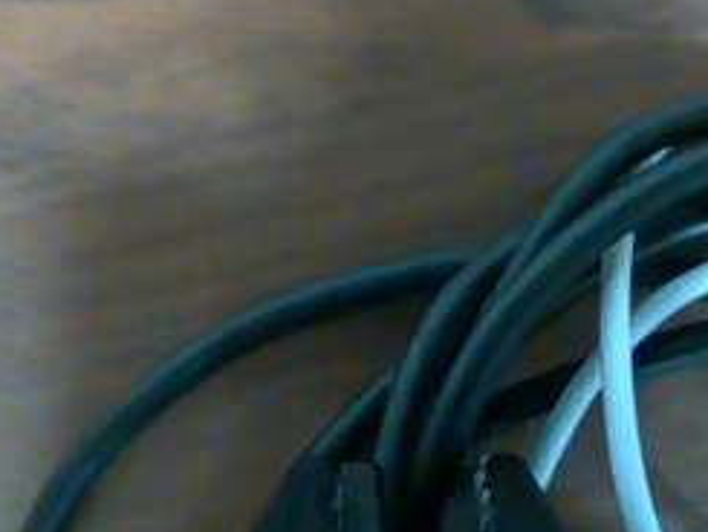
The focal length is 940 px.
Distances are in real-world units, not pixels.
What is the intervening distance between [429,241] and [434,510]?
32 mm

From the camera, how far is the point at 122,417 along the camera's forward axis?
0.113 meters

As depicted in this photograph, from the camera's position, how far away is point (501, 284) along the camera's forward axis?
9.9 centimetres

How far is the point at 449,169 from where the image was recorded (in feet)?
0.370

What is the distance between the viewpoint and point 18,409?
11.5 cm

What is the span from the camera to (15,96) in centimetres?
11.7

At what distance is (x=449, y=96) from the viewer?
113 millimetres

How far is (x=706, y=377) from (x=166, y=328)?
2.52 inches

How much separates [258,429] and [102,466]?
0.019m

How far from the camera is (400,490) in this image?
9.8 cm

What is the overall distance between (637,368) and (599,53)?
38 mm

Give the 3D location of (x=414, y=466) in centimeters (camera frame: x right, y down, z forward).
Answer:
(0.6, 2.0, 9.7)

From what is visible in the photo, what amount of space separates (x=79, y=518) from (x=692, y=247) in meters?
0.077

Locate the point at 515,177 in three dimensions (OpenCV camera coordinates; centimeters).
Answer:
(2.0, -1.1, 11.2)

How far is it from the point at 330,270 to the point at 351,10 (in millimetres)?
32

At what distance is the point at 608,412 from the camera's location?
9.8 centimetres

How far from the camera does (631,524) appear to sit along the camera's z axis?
98 mm

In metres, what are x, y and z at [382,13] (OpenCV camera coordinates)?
(0.004, -0.031, 0.114)
